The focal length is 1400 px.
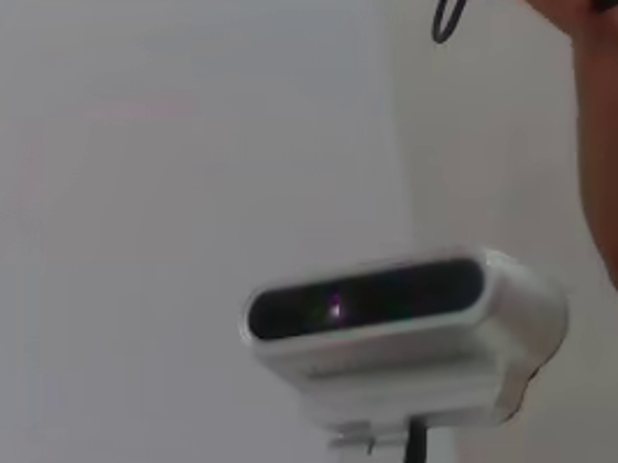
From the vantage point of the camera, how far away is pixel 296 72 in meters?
0.80

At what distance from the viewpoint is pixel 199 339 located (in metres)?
0.78

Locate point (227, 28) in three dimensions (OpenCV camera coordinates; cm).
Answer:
(-4.6, -11.6, 79.7)

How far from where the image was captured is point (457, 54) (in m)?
1.71

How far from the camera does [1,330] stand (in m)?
0.77

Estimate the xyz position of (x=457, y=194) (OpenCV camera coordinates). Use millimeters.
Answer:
(176, -44, 1697)

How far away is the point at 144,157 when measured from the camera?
2.580ft

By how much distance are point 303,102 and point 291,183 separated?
0.153 feet

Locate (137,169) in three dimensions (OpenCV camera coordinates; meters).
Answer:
(-0.096, -0.035, 0.786)

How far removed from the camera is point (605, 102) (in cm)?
96.0

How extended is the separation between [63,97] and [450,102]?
0.97 metres

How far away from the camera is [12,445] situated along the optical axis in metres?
0.77

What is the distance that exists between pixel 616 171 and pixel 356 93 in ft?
0.89

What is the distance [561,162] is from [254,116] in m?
0.97

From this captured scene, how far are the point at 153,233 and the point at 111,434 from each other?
11.4cm

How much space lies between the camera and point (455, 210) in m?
1.70

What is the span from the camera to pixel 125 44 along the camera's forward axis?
79.2 cm

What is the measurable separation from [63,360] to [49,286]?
0.04m
